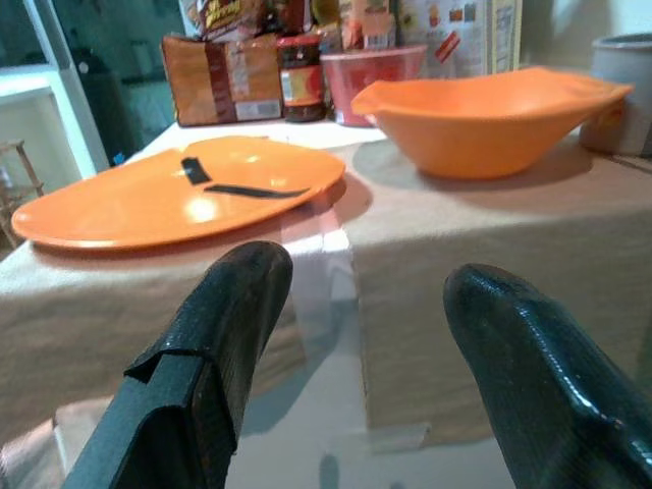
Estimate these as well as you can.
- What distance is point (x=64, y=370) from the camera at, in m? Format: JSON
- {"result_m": 0.244}
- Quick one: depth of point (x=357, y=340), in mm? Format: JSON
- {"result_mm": 269}
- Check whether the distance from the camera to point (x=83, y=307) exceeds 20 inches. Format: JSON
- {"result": false}
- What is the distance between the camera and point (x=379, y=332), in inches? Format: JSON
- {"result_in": 10.3}
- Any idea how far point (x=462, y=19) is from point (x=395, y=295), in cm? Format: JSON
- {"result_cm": 41.8}
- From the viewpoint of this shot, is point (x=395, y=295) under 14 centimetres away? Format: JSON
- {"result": false}
